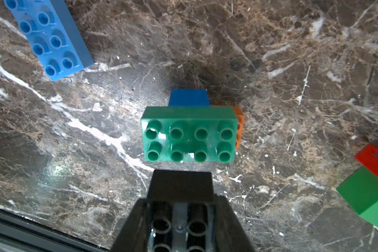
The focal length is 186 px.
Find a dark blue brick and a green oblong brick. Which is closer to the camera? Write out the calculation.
Dark blue brick: pixel (189, 97), depth ~ 15.5 cm
Green oblong brick: pixel (189, 137), depth ~ 12.3 cm
Depths: 12.3 < 15.5
Answer: green oblong brick
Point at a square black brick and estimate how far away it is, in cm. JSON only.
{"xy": [180, 186], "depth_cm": 9.1}
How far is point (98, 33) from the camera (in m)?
0.159
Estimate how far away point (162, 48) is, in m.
0.162
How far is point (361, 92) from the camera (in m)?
0.171
